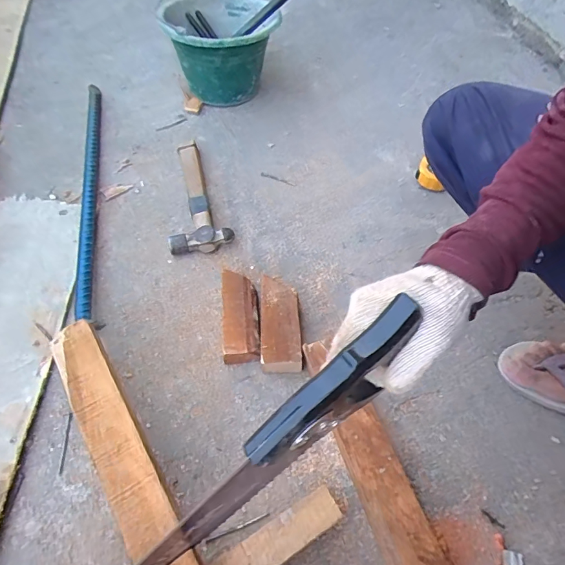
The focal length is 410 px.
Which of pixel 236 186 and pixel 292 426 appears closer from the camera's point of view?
pixel 292 426

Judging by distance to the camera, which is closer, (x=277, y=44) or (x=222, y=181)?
(x=222, y=181)

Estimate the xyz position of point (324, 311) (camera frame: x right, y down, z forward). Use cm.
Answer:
(6.6, 4.6, 63.6)

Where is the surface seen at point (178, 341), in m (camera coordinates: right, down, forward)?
(-0.155, 0.088, 0.609)

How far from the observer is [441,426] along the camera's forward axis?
1.740ft

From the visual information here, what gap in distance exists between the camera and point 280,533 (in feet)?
1.36

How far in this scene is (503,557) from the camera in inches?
17.51

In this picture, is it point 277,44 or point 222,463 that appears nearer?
point 222,463

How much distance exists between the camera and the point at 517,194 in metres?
0.33

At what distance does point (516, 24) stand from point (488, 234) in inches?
45.51

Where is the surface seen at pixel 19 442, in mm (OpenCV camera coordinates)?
(-328, 199, 507)

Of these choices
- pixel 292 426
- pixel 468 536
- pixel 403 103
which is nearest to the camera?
pixel 292 426

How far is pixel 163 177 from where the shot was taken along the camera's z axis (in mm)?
823

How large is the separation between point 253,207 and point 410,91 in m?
0.54

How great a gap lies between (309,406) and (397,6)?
1346 millimetres

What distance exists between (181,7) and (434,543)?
1.08 metres

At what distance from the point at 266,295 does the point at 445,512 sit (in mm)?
355

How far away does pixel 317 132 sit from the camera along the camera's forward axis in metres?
0.89

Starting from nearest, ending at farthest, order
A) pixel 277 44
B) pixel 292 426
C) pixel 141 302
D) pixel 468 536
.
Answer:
pixel 292 426 → pixel 468 536 → pixel 141 302 → pixel 277 44

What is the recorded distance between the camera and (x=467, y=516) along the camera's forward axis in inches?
18.57

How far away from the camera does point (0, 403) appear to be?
0.53 m

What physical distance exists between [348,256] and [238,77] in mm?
494

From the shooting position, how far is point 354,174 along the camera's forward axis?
0.81 metres
